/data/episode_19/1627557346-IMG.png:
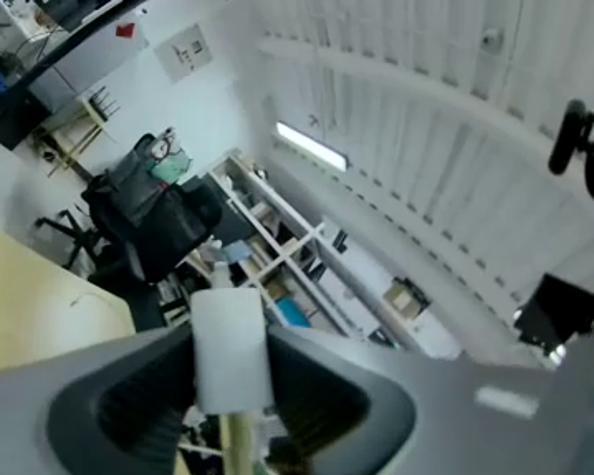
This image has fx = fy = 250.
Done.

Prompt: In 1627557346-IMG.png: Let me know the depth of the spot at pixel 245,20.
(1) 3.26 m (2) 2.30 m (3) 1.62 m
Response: (2) 2.30 m

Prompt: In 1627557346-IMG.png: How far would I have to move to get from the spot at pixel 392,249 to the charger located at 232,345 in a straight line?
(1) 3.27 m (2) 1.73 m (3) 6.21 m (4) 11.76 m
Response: (1) 3.27 m

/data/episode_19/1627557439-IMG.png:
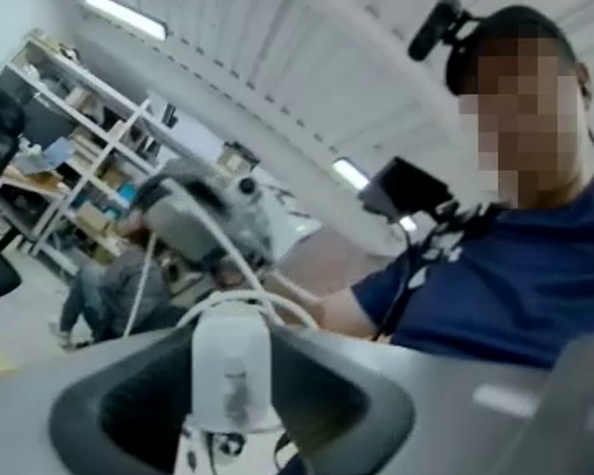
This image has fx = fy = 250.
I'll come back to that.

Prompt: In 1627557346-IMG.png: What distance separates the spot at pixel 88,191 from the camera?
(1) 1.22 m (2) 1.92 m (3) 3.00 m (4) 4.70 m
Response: (1) 1.22 m

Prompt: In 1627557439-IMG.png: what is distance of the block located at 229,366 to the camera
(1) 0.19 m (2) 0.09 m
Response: (2) 0.09 m

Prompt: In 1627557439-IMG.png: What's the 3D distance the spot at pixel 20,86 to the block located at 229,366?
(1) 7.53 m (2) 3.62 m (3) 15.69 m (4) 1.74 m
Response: (2) 3.62 m

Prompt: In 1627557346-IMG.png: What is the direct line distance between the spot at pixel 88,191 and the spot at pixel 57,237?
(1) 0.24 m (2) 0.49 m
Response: (2) 0.49 m

